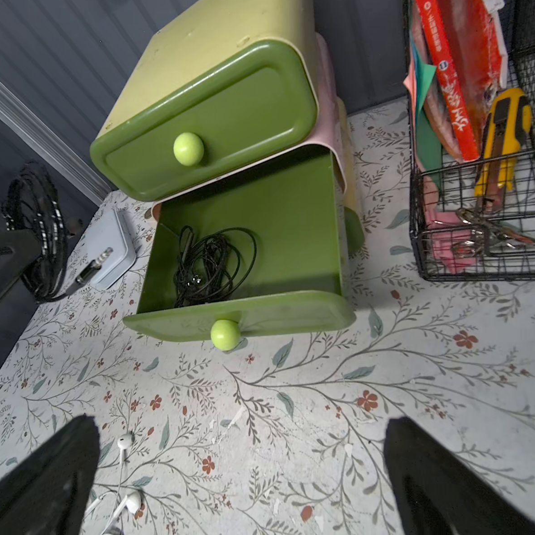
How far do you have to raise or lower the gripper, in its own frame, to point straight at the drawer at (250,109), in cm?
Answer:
up: 8.0 cm
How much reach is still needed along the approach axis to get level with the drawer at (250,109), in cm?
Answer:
roughly 18.1 cm
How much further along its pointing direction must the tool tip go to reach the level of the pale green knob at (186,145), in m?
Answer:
roughly 0.186 m
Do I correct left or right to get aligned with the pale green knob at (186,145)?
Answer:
left
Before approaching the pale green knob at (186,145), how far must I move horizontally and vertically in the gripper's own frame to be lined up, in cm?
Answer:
left: 4.7 cm, up: 5.6 cm
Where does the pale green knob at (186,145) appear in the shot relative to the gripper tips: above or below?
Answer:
above
